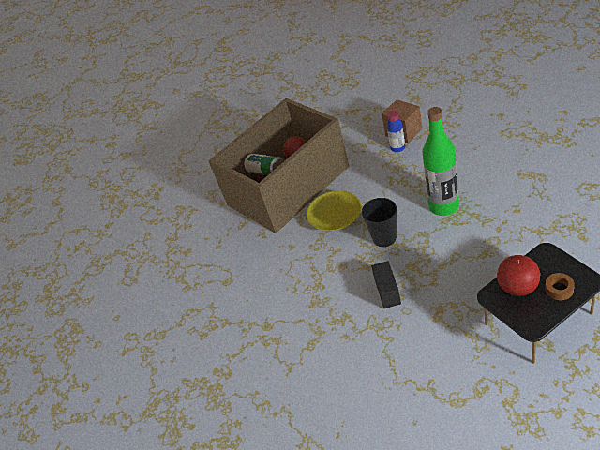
Is the camera closer to the point at (293,47) than to the plate near (334,210)? -> No.
For the log: distance between the point at (293,47) and the plate near (334,210)? -> 3 feet.
From this vantage point, how far off is the bottle near (440,168)? -> 5 feet.
